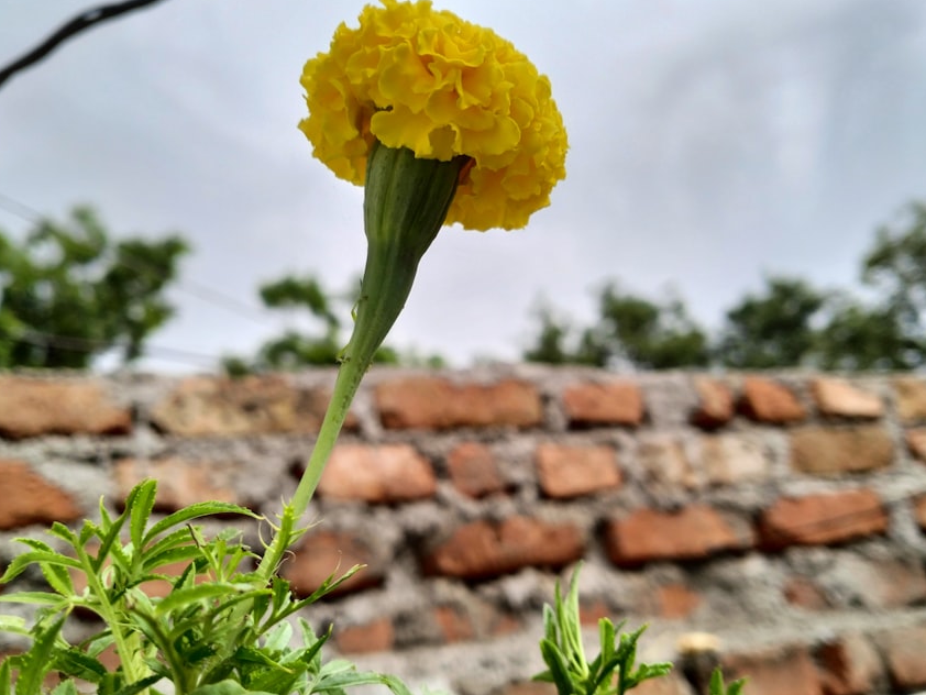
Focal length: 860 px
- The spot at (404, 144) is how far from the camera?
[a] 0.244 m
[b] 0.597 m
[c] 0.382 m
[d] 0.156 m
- [a] 0.244 m
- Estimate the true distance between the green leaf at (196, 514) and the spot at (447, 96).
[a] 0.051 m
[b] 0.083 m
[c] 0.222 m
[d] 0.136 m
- [d] 0.136 m
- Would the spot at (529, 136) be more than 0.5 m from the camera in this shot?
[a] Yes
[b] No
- [b] No
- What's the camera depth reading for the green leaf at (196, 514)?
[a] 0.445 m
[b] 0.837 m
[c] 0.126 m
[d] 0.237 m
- [d] 0.237 m
